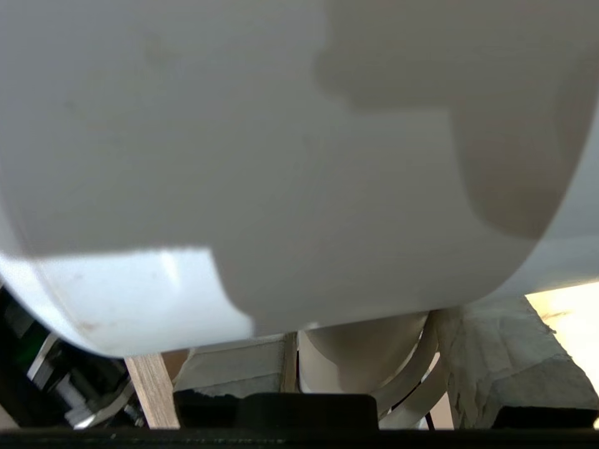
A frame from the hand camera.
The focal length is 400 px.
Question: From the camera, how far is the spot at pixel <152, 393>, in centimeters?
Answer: 28.9 centimeters

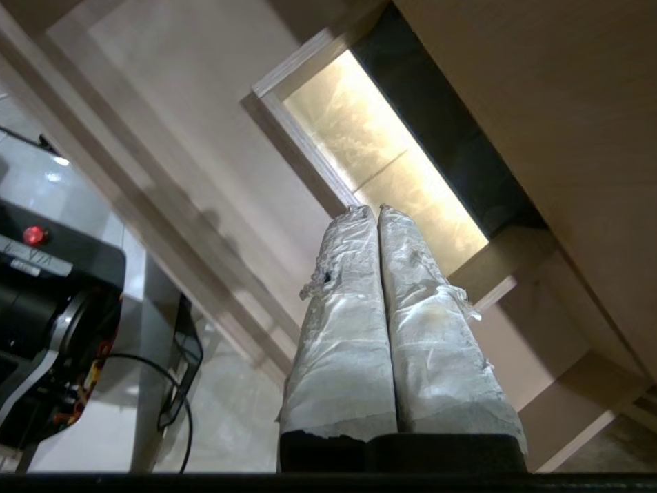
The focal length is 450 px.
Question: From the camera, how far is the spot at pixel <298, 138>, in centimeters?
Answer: 57.1 centimeters

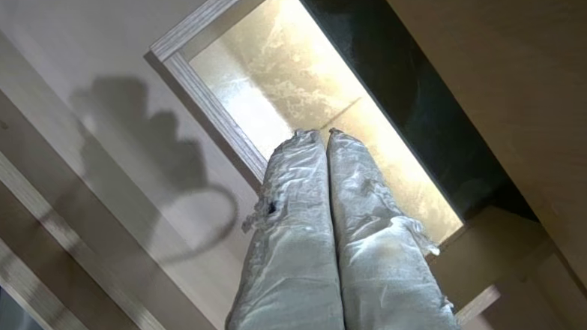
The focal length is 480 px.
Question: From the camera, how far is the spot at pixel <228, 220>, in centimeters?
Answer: 60.1 centimeters

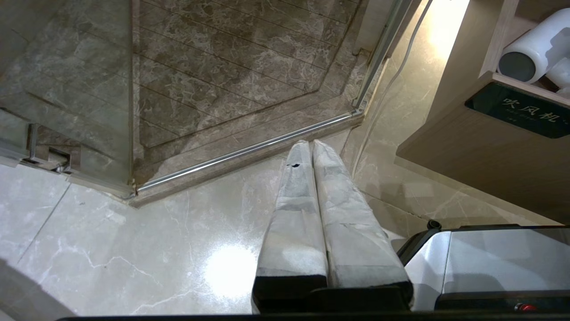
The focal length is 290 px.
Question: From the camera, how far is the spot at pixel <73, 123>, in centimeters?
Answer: 61.7 centimeters

